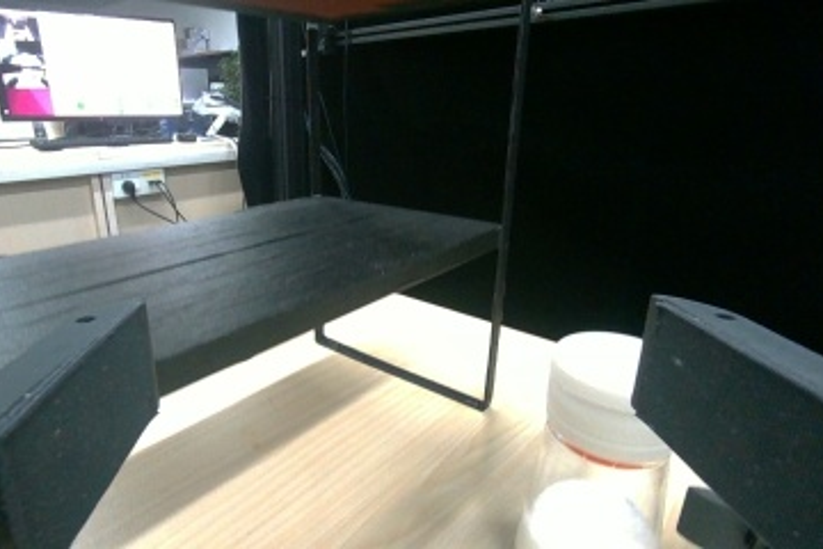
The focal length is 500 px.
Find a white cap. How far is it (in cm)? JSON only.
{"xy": [593, 419], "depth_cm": 20.8}
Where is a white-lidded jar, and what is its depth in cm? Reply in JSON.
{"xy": [595, 499], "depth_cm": 22.1}
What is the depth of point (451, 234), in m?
0.344
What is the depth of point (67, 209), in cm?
150.2
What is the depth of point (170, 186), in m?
1.739
